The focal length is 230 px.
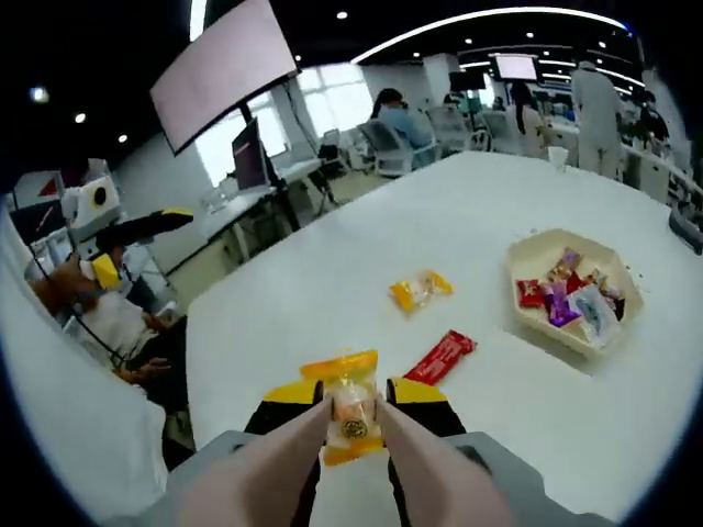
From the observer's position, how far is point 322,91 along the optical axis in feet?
12.781

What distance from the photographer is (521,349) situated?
182mm

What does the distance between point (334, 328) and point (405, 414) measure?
220 mm

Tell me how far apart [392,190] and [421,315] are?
0.481 m

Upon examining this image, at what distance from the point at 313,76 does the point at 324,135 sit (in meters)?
2.920

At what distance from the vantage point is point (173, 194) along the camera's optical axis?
3197mm

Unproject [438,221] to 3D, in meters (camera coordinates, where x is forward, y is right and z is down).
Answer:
(0.427, 0.163, -0.099)

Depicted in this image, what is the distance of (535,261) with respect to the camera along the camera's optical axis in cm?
25.2

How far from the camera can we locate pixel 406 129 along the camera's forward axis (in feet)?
4.796

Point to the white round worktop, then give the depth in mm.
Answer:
[330,296], 344 mm

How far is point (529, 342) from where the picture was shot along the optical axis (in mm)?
183

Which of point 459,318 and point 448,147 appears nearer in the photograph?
point 459,318

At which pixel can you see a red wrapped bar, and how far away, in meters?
[439,356], 0.201 meters

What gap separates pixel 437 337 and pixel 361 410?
0.158 metres

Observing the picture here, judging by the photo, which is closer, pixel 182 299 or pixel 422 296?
pixel 422 296

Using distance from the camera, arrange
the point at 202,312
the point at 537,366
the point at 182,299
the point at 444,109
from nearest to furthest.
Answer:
the point at 537,366
the point at 202,312
the point at 444,109
the point at 182,299

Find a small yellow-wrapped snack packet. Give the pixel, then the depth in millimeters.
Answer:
(349, 406), 101 millimeters

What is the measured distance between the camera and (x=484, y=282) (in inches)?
10.61

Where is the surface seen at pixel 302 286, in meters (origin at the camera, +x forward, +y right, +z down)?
(0.390, -0.090, 0.024)

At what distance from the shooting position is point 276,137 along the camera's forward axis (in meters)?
3.924
